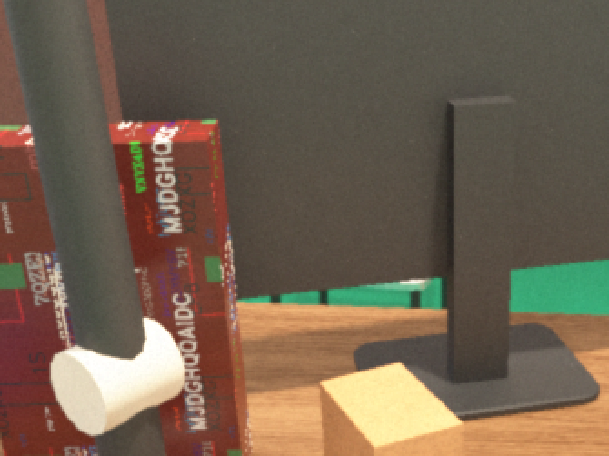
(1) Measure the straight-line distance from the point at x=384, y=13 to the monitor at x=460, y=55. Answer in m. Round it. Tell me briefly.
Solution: Looks like 0.08 m.
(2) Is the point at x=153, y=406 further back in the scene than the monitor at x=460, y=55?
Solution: Nope
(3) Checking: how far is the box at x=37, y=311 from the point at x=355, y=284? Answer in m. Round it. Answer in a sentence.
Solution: It comes to 0.29 m.
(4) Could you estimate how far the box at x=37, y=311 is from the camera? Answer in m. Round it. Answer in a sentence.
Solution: I'd estimate 0.76 m.
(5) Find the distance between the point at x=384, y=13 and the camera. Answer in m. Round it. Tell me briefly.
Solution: Looks like 0.84 m.
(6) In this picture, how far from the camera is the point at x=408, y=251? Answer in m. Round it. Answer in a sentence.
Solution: Its depth is about 0.91 m.
